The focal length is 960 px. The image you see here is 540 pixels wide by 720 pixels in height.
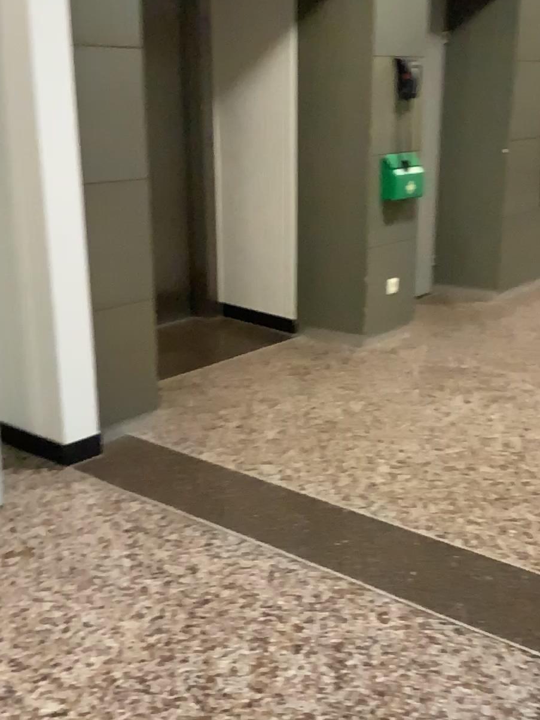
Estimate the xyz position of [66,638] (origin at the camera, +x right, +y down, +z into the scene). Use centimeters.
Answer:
(-56, 77, 265)

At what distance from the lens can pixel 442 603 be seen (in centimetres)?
282

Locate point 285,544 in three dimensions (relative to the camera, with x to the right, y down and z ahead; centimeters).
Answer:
(5, 62, 318)

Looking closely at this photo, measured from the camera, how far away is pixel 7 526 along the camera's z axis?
332 centimetres

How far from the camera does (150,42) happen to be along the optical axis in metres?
3.88

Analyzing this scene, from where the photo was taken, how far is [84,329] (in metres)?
3.75

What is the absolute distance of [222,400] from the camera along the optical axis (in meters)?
4.53

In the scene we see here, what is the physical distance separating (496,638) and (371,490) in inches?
40.2

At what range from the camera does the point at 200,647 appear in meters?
2.61

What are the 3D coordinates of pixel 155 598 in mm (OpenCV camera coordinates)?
(-339, 709, 2853)

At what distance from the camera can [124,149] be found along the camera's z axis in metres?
3.74

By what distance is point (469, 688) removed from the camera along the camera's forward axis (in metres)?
2.41

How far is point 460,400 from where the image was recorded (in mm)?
4524
